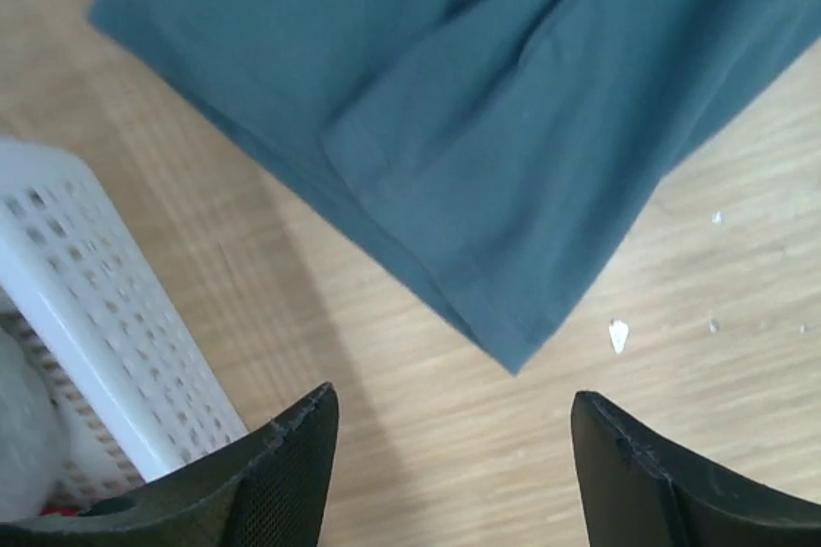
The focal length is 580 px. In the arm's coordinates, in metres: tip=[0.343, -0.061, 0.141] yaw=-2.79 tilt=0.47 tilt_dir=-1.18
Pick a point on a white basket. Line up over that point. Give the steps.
White basket: at (144, 409)
Going straight down, the gripper lands at: (466, 255)
Offset right in the image ≈ -0.113 m
Offset up in the image ≈ -0.032 m
Image right, in the arm's axes = (cos(yaw), sin(yaw)) = (cos(-2.79), sin(-2.79)) = (-0.939, -0.344)
Image up, in the arm's axes = (-sin(yaw), cos(yaw)) = (0.344, -0.939)
Move = offset right × image right + offset up × image up = -0.113 × (-0.939, -0.344) + (-0.032) × (0.344, -0.939) = (0.095, 0.069) m
Goal = tip + move = (0.343, -0.061) + (0.095, 0.069) = (0.438, 0.008) m
Distance to move = √(0.095² + 0.069²) = 0.117 m
Lined up already (within 0.02 m)? 0.117 ≥ 0.02, so no
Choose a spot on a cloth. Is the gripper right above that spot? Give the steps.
Cloth: at (481, 122)
Going straight down, the gripper lands at: (466, 255)
Offset right in the image ≈ 0.007 m
Offset up in the image ≈ 0.059 m
Image right, in the arm's axes = (cos(yaw), sin(yaw)) = (cos(-2.79), sin(-2.79)) = (-0.939, -0.344)
Image up, in the arm's axes = (-sin(yaw), cos(yaw)) = (0.344, -0.939)
Move = offset right × image right + offset up × image up = 0.007 × (-0.939, -0.344) + 0.059 × (0.344, -0.939) = (0.014, -0.058) m
Goal = tip + move = (0.343, -0.061) + (0.014, -0.058) = (0.357, -0.119) m
Distance to move = √(0.014² + (-0.058)²) = 0.060 m
Lined up (within 0.02 m)? 0.060 ≥ 0.02, so no
